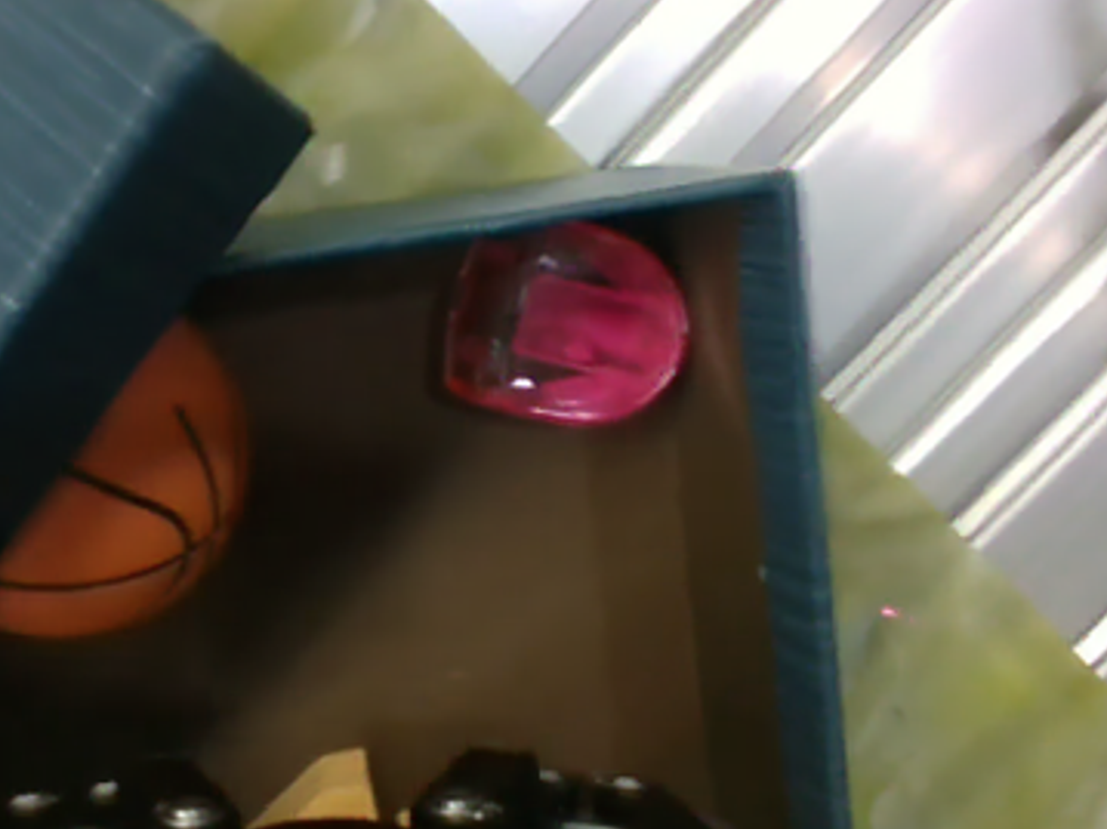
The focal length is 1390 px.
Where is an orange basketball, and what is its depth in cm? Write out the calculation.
Pixel: (118, 540)
Edge pixels: (50, 636), (232, 388)
Size in pixels = √((232 − 50)² + (636 − 388)²) = 308 px
Physical size ≈ 4.8 cm
Depth = focal length × physical size / size in pixels = 1390 × 4.8 / 308 = 21.7 cm
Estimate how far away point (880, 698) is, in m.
0.286
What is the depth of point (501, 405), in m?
0.256
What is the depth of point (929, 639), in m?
0.284
